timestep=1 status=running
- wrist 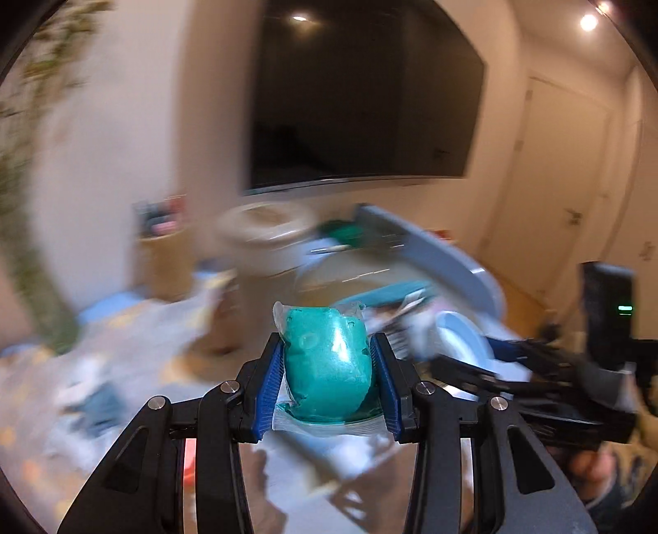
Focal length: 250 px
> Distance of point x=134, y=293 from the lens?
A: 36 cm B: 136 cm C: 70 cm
A
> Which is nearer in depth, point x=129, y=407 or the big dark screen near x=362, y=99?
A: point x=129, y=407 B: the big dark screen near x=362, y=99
A
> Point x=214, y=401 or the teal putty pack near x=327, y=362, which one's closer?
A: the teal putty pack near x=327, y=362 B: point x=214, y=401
B
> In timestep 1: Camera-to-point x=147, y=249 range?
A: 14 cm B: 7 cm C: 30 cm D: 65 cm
C
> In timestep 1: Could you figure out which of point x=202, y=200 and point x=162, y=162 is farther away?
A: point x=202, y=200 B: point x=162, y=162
A
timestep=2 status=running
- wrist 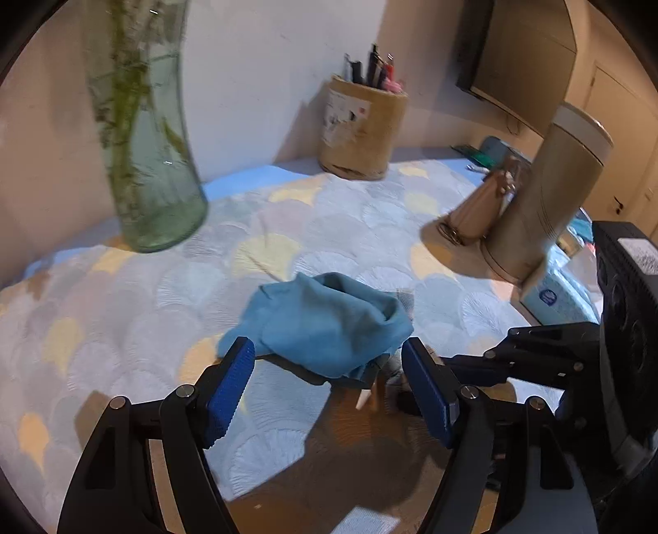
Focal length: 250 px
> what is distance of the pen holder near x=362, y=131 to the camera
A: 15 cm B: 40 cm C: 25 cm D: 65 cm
C
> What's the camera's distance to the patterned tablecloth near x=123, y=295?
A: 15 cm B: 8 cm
A
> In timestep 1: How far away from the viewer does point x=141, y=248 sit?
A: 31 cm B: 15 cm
A
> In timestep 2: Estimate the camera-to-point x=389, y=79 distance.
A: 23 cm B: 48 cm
A
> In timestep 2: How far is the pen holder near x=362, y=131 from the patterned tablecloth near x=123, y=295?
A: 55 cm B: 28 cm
B
